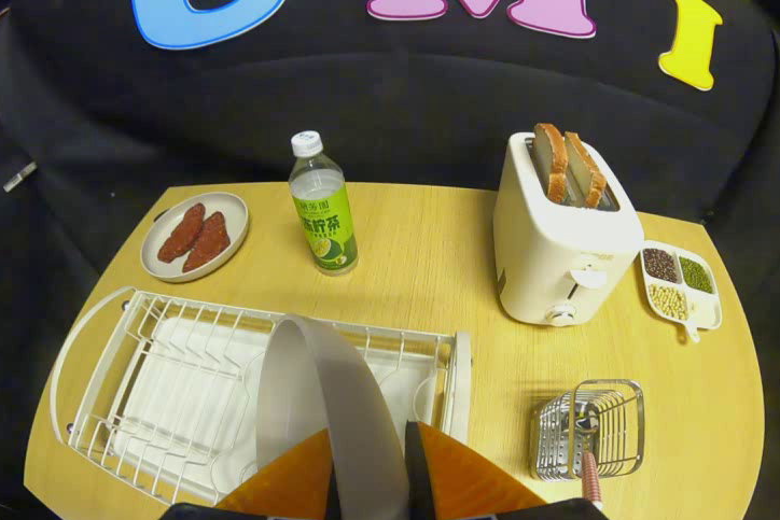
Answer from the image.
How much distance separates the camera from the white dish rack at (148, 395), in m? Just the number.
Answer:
0.354
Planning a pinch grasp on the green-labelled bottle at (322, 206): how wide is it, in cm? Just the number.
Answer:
5.7
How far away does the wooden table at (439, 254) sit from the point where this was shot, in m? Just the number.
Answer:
0.477
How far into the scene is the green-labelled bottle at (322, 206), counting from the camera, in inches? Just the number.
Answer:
14.0
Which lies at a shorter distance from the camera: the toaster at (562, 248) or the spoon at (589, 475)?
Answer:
spoon
